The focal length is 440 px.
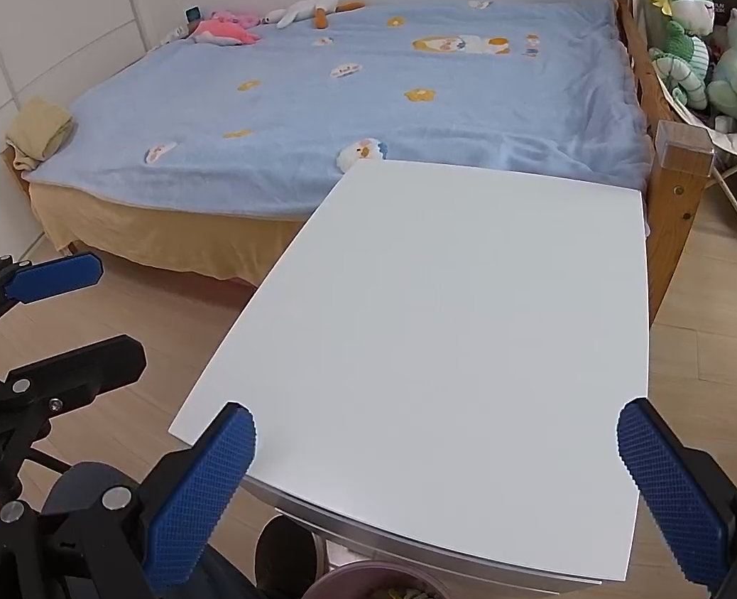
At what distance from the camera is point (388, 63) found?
39.31 inches

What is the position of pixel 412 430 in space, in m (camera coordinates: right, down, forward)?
(0.028, 0.089, 0.287)

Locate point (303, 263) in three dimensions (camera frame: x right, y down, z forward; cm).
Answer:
(-6.4, -3.5, 42.3)

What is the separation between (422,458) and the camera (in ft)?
0.89

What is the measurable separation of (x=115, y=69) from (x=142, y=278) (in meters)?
1.43

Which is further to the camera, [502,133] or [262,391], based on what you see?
[502,133]

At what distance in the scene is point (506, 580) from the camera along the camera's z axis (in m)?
0.32

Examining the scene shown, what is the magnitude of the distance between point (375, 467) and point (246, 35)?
174.9 cm

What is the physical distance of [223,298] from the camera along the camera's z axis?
1.14m

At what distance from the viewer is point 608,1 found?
0.97 meters

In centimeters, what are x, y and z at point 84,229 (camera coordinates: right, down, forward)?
(-87.9, -19.8, 112.3)

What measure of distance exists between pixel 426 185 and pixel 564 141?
0.901ft

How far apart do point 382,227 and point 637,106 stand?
1.550 feet

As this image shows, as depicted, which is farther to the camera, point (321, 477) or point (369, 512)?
point (321, 477)

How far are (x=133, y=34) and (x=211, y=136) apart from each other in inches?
71.03

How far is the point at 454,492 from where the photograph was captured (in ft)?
0.83

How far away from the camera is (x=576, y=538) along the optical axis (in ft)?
0.69

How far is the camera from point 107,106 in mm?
1204

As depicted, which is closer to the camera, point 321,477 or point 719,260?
point 321,477

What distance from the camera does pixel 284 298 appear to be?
15.56 inches

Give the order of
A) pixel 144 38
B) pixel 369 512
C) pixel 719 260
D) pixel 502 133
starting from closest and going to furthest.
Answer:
pixel 369 512 → pixel 502 133 → pixel 719 260 → pixel 144 38

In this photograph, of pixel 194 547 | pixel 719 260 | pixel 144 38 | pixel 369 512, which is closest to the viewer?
pixel 194 547

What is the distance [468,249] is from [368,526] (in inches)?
9.94
